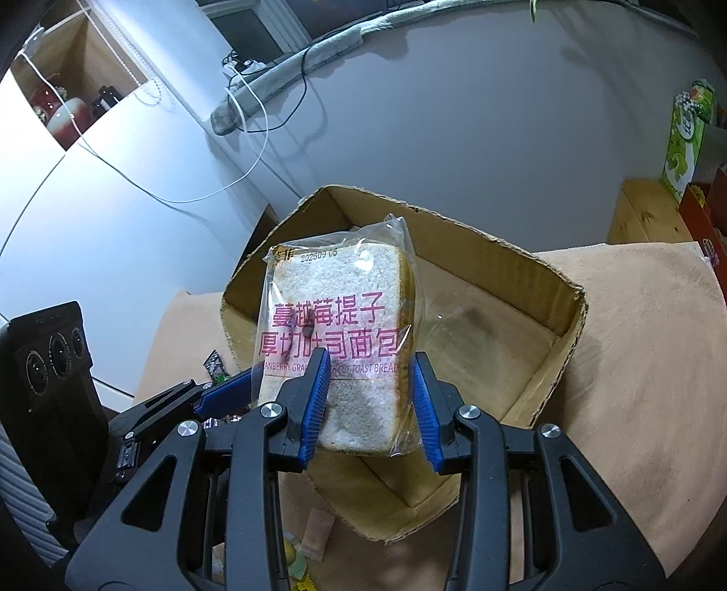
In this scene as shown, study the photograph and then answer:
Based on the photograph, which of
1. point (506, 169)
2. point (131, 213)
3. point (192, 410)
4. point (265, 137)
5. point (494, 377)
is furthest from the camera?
point (265, 137)

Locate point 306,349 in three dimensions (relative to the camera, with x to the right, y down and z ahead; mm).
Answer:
(-28, 30, 132)

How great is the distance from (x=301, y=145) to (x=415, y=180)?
281 millimetres

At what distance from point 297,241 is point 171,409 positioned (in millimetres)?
127

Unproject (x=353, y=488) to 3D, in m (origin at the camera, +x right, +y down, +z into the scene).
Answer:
(-0.007, 0.120, 0.136)

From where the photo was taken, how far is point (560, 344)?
5.64 inches

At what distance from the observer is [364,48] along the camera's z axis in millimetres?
367

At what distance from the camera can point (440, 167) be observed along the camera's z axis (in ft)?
1.85

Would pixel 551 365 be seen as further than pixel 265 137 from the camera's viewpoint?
No

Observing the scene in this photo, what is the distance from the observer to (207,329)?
0.35 m

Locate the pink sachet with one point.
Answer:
(317, 533)

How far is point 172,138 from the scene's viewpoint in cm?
47.2

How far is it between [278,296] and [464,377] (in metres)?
0.13

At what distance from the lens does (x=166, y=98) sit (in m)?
0.43

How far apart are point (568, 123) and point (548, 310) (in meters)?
0.50

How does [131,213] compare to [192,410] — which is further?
[131,213]

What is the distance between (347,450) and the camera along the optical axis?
0.351 feet

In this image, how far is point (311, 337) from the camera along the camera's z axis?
133mm
